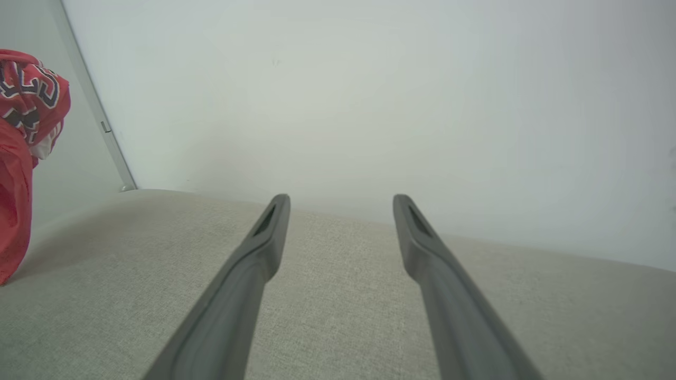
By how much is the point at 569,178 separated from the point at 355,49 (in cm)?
44.9

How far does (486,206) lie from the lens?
513 millimetres

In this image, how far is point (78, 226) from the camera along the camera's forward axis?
442 mm

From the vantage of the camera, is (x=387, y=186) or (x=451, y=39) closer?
(x=451, y=39)

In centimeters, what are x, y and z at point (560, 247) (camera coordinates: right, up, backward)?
(44.3, -12.1, -49.4)

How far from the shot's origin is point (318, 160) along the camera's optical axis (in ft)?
1.970

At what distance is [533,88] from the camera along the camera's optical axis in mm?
409

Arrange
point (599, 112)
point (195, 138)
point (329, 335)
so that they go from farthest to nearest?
point (195, 138), point (599, 112), point (329, 335)

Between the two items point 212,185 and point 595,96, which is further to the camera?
point 212,185

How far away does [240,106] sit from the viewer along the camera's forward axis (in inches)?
24.13

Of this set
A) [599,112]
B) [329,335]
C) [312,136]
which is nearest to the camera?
[329,335]

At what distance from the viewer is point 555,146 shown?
0.430m

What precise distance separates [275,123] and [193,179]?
36.9 cm

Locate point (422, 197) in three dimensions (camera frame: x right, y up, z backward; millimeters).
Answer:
(184, -22, -551)

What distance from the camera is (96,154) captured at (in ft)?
2.582

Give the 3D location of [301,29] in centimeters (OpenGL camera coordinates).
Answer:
(-6.9, 30.5, -49.5)

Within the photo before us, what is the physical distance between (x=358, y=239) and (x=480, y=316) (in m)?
0.321

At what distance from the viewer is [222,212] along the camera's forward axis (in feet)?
1.528

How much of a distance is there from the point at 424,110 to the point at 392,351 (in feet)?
1.320

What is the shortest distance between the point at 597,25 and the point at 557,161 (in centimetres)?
21.0

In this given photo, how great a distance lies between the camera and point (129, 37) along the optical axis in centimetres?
64.1

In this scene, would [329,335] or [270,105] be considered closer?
[329,335]

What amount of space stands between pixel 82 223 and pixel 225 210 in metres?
0.263
